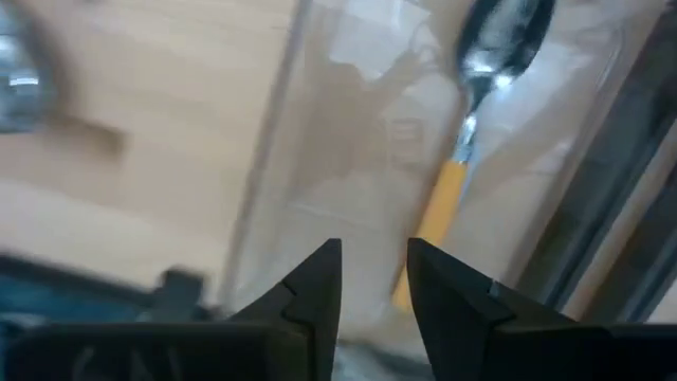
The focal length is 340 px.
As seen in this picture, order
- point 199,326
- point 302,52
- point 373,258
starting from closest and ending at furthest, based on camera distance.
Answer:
point 199,326, point 302,52, point 373,258

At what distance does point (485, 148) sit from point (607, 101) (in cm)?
7.6

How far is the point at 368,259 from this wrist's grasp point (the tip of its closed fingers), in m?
0.115

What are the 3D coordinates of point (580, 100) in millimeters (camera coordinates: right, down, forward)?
(140, -53, 197)

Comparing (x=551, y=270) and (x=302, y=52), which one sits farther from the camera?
(x=551, y=270)

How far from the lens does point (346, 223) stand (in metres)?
0.213

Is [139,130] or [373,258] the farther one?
[373,258]

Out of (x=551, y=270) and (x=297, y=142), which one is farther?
(x=551, y=270)

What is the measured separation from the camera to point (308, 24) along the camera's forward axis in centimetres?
17.9

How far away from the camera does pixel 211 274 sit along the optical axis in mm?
220

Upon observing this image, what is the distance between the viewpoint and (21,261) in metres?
0.210

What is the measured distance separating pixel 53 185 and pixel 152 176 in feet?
0.190

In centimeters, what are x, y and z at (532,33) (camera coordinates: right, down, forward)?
(10.1, -8.3, 17.7)

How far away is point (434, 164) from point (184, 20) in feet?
0.516

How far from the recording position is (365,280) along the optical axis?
0.225 meters

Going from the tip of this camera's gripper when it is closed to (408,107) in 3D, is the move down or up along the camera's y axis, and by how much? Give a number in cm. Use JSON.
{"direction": "up", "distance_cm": 6.6}

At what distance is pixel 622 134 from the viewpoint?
204 mm

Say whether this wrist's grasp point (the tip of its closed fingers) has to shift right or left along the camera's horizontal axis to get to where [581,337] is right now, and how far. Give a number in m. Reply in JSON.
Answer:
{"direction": "right", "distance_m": 0.017}

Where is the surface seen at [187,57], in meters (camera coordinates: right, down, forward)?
(-0.081, -0.071, 0.181)

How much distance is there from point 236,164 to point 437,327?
0.502ft

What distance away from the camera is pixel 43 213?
7.93 inches

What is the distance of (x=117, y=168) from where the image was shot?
0.196 m

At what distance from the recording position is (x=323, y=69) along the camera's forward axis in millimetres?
186

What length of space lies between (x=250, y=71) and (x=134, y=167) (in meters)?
0.088

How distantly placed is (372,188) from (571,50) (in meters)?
0.136

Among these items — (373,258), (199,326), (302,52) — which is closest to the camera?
(199,326)

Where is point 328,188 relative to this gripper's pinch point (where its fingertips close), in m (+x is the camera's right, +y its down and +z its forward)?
(-0.018, -0.020, 0.097)
